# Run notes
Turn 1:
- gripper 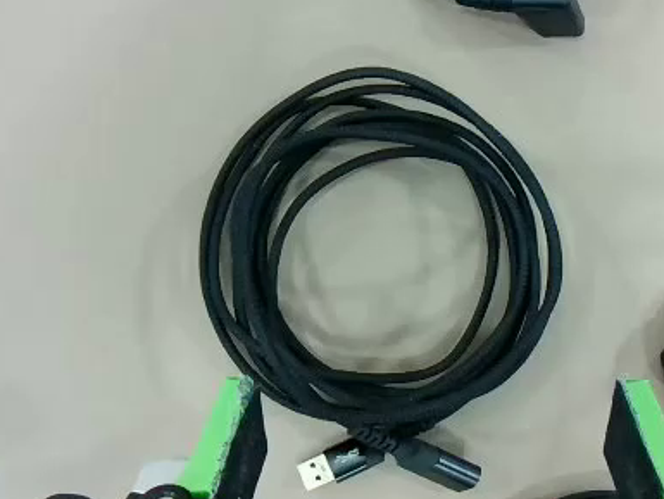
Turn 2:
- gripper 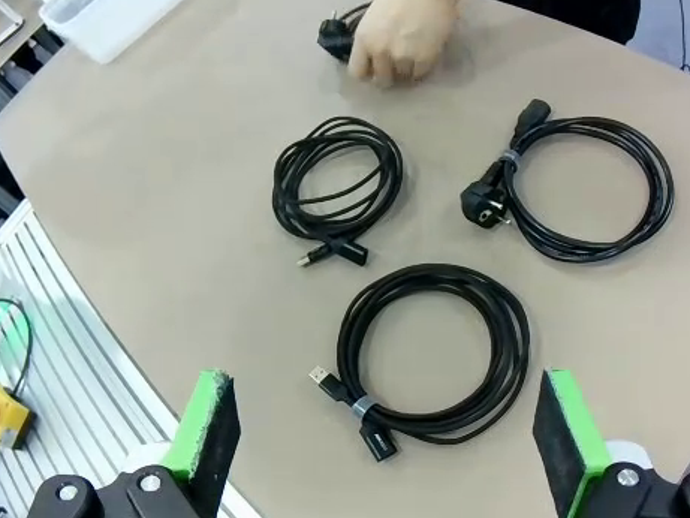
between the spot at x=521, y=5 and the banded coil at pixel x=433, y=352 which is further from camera the spot at x=521, y=5
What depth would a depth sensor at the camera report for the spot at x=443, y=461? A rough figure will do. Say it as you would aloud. three hundred ninety-five millimetres
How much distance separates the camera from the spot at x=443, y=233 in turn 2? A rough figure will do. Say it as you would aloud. four hundred eighty-six millimetres
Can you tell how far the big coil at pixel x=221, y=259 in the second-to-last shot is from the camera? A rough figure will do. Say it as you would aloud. two hundred fifty-two millimetres
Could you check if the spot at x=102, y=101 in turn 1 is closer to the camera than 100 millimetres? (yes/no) no
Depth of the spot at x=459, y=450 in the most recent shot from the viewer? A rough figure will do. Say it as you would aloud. three hundred ninety-five millimetres
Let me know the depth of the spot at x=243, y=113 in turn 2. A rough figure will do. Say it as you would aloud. six hundred fifty-one millimetres
